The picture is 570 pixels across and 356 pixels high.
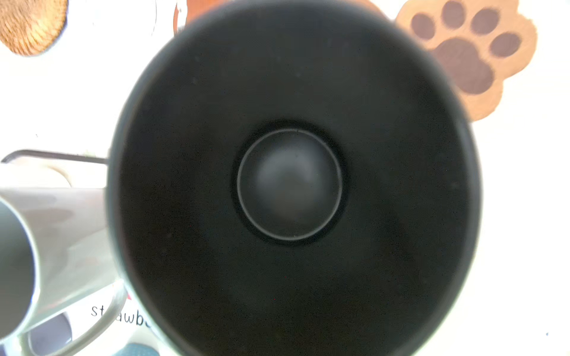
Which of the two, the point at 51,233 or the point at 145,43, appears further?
the point at 145,43

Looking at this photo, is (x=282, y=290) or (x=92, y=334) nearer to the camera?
(x=282, y=290)

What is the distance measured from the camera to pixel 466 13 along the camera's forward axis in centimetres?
17.5

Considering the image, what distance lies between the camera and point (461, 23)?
17.6 cm

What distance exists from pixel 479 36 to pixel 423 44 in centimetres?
4.5

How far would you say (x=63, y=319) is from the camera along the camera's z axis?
0.228 meters

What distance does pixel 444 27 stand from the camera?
0.177 m

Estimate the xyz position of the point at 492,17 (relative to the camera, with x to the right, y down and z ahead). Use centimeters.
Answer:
(18.3, -13.8, 17.3)

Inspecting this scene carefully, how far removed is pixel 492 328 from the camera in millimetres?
183

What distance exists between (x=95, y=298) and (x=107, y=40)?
0.269 metres

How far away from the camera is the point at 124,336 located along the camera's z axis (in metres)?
0.223

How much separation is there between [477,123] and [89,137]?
1.311 feet

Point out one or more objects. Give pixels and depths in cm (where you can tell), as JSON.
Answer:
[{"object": "black mug", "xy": [289, 184]}, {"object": "paw-shaped coaster", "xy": [465, 52], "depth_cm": 17.5}]

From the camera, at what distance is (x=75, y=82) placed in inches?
8.98

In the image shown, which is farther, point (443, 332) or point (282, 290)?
point (443, 332)

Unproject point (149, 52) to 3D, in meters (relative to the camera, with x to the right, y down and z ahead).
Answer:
(-0.140, -0.137, 0.216)

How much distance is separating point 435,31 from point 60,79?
0.395m

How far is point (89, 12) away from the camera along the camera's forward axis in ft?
0.718
